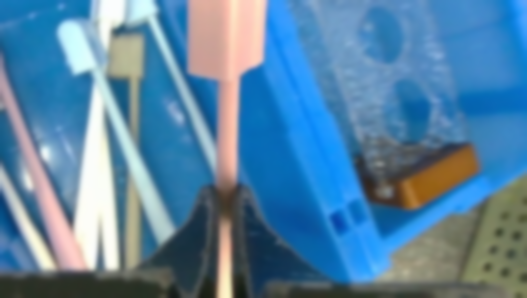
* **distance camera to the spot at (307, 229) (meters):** 0.206
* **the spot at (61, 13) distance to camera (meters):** 0.235
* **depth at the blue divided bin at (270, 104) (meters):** 0.183
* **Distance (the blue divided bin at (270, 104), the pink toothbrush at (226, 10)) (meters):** 0.084
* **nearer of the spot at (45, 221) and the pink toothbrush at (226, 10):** pink toothbrush at (226, 10)
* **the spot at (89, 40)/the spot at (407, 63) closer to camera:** spot at (89, 40)
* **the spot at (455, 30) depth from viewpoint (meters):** 0.259
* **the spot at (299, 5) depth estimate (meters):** 0.235
